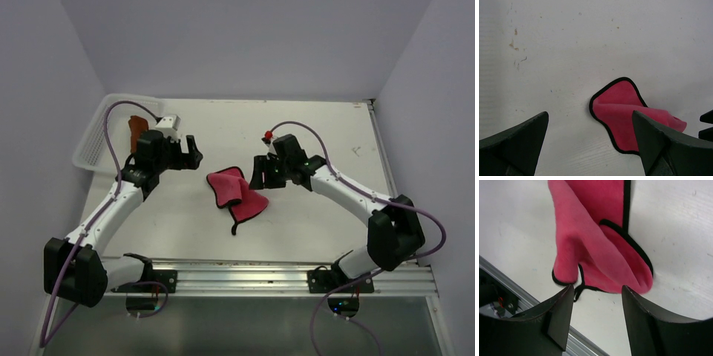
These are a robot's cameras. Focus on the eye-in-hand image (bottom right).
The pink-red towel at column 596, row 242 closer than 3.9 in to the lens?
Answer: no
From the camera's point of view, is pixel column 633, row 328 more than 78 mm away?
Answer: yes
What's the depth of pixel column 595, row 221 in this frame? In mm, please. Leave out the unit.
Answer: 246
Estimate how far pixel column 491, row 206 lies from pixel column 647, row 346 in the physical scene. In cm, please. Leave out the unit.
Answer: 46.7
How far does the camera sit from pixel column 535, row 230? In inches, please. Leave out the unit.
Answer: 12.5
